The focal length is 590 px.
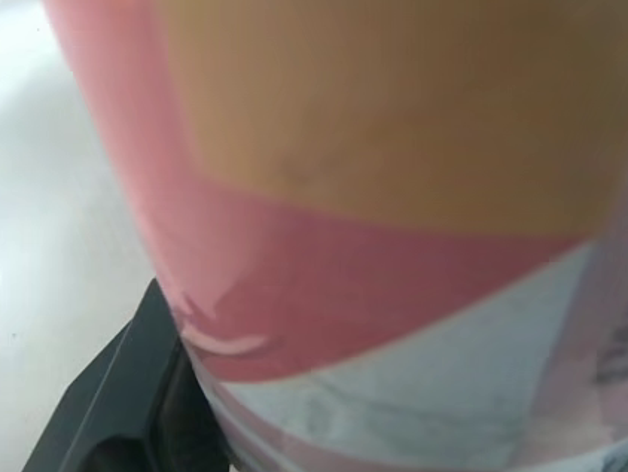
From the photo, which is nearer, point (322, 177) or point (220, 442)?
point (322, 177)

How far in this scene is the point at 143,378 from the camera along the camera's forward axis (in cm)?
6.3

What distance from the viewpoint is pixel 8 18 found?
0.740 ft

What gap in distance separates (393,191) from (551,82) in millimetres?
13

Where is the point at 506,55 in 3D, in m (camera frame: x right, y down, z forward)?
(0.012, -0.011, 0.036)

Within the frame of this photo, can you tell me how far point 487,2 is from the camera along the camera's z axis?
0.035 meters

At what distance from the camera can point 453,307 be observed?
1.85 inches

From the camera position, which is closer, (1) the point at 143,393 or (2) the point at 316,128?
(2) the point at 316,128

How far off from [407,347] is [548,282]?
0.013 meters

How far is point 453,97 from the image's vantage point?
0.038 metres

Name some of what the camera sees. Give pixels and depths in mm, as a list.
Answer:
- tube (435, 179): 41 mm

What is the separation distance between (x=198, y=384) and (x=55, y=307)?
74mm

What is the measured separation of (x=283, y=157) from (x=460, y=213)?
0.014 m

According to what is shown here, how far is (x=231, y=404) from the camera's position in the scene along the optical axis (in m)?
0.061

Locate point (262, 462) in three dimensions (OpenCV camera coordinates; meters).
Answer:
(-0.005, 0.024, 0.063)

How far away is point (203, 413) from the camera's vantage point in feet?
0.220

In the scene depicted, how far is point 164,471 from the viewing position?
0.202ft
